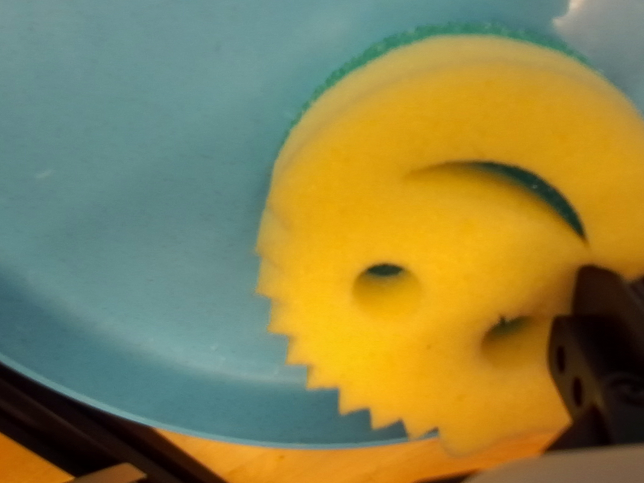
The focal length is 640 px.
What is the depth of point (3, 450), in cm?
22.9
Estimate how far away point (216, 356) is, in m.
0.205
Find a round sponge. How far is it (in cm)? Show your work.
Pixel: (459, 236)
Edges: (340, 408), (573, 59)
Size in pixels = √((573 − 340)² + (408 − 59)²) = 420 px
Real size ≈ 10.1 cm
Distance from the camera = focal length × real size / size in pixels = 640 × 10.1 / 420 = 15.4 cm
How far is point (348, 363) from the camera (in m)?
0.167
